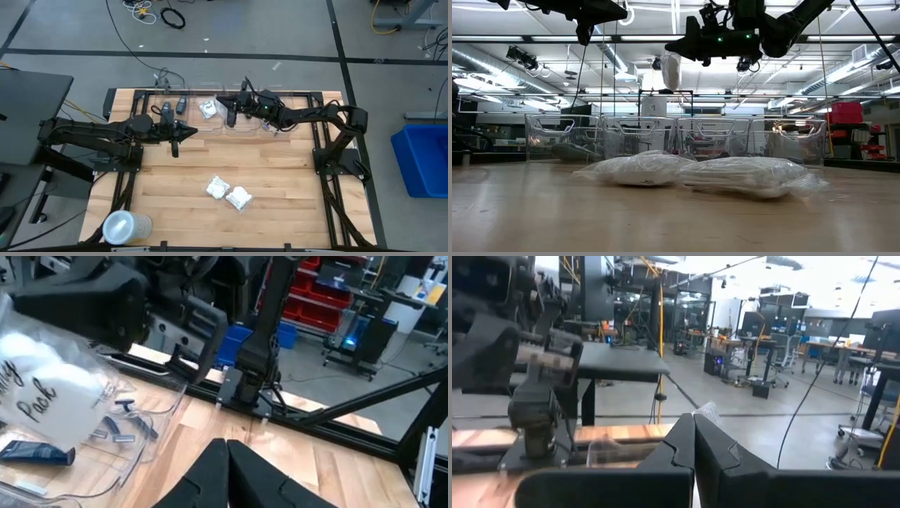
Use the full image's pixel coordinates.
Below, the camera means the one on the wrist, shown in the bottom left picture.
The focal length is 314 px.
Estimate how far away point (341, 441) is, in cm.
68.5
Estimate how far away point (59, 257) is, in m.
0.264
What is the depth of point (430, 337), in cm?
484.5
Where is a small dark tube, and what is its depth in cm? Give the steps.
Position in the image: (35, 454)
Opposite edges: (1, 450), (75, 455)
Size in pixels = √((75 - 1)² + (455 - 450)²) = 74 px
Actual size ≈ 10.4 cm
Distance from the camera = focal length · actual size / size in pixels = 314 · 10.4 / 74 = 44.1 cm
